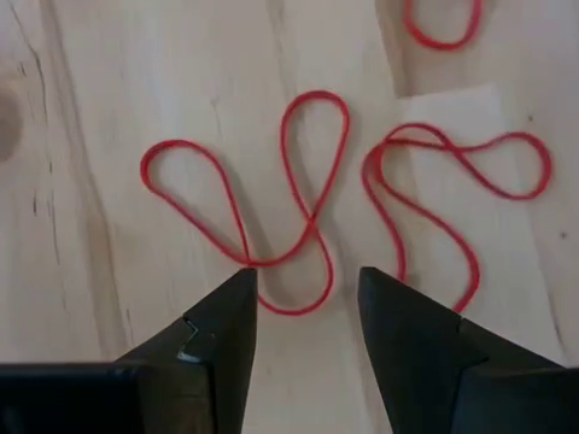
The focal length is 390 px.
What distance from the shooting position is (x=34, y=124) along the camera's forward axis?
0.481ft

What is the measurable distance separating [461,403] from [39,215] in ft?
0.49

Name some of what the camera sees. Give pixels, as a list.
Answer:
- twisted red band [311,220]

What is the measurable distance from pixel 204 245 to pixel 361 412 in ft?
0.29

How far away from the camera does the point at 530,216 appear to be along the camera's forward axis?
161 millimetres

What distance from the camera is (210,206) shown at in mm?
150

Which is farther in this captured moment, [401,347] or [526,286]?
[526,286]

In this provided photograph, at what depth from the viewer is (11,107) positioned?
146 mm

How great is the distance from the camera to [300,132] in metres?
0.16

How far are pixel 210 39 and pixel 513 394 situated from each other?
15.4 cm

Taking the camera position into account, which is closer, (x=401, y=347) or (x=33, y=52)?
(x=401, y=347)

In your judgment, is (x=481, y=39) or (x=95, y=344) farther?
(x=481, y=39)

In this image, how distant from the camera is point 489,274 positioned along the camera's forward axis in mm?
158

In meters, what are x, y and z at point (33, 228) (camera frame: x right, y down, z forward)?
(-0.097, 0.004, 0.144)

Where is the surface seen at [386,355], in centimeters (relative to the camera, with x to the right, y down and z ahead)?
(2.1, 3.0, 8.6)

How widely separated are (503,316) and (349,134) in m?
0.10

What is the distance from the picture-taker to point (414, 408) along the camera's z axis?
0.244ft

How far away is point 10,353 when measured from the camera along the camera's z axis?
0.459ft
